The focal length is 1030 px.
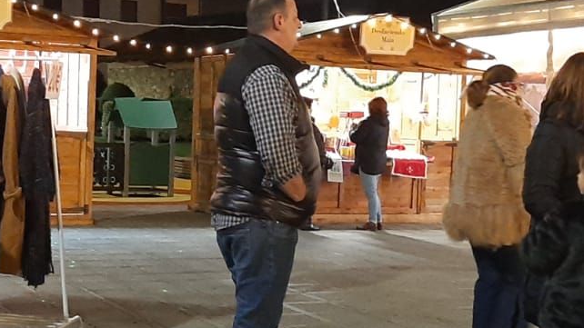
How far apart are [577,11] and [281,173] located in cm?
575

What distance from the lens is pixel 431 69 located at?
1513 centimetres

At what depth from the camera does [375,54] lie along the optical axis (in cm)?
1457

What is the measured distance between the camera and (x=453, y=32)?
10653 mm

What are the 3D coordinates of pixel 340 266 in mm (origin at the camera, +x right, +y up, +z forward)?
(470, -1020, 10305)

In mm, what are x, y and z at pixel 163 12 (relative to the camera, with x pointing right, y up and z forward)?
(-7253, 8556, 57367)

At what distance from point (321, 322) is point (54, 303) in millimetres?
1997

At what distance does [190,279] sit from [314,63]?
5.72 meters

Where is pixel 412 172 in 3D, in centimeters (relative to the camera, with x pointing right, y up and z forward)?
(167, -12, 1475)

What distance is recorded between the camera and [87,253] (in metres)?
10.3

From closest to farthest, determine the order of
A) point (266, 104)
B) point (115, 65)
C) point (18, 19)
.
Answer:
point (266, 104), point (18, 19), point (115, 65)

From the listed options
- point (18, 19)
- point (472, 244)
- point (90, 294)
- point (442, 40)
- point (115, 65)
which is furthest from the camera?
point (115, 65)

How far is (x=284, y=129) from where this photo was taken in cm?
437

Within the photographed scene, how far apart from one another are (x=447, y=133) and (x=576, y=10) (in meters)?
6.46

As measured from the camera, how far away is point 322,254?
36.5 feet

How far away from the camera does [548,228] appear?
4.19 metres

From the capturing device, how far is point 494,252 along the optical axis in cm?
620

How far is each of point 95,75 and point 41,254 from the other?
717 cm

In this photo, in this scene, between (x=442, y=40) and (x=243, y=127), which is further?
(x=442, y=40)

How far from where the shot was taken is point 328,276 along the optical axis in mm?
9619

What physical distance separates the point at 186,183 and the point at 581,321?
16.4 metres

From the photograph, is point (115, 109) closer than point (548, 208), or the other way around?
point (548, 208)

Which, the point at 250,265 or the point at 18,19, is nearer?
the point at 250,265
